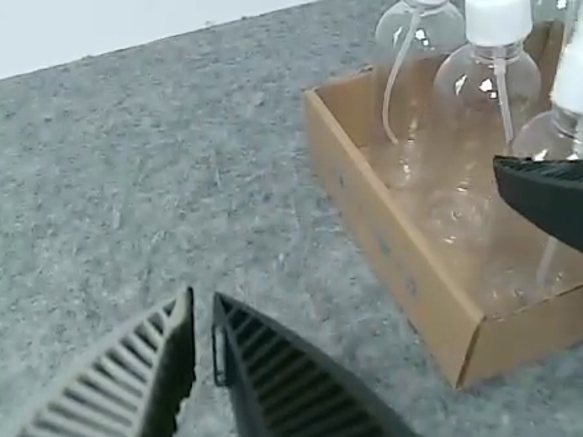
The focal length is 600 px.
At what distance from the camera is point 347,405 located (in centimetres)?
9.3

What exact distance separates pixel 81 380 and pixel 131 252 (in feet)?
0.84

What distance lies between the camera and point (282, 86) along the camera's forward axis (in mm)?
444

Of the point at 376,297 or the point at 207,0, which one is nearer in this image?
the point at 376,297

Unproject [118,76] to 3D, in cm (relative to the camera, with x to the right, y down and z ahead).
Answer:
(-14.0, -11.5, 47.4)

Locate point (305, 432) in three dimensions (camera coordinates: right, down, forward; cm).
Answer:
(0.2, 3.1, 8.8)

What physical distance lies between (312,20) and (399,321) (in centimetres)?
30.4

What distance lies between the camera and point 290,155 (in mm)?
390

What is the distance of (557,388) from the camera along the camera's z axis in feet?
0.87

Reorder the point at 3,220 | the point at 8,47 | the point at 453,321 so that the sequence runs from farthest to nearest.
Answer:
1. the point at 8,47
2. the point at 3,220
3. the point at 453,321

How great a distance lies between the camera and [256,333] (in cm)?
11.5

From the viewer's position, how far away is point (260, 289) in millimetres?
316

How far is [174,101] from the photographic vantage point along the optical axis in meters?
0.44

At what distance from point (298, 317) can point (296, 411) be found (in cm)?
20.8

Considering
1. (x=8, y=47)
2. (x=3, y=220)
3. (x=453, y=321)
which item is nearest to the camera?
(x=453, y=321)

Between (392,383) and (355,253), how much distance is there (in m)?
0.08

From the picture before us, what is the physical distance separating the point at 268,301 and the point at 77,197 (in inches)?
6.16

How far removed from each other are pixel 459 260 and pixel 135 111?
25.8 centimetres

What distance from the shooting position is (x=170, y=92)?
452 millimetres

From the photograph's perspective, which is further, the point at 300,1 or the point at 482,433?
the point at 300,1

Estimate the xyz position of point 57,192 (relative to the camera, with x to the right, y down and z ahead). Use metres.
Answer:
(-0.154, -0.017, 0.386)

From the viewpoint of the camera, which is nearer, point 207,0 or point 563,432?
point 563,432

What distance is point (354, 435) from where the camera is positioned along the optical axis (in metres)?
0.09
